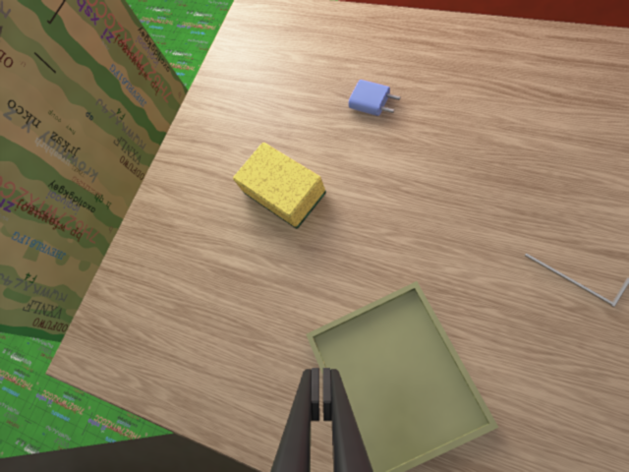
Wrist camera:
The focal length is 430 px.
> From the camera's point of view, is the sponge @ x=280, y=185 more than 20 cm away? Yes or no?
Yes.
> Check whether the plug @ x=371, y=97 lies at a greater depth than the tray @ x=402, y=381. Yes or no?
Yes.
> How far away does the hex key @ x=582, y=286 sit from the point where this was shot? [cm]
Maybe 39.6 cm.
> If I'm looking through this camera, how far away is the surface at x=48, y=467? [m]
I'd say 0.478 m.
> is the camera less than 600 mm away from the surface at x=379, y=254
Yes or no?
Yes.
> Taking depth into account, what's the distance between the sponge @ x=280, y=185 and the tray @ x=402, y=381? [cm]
Close to 23.1 cm.
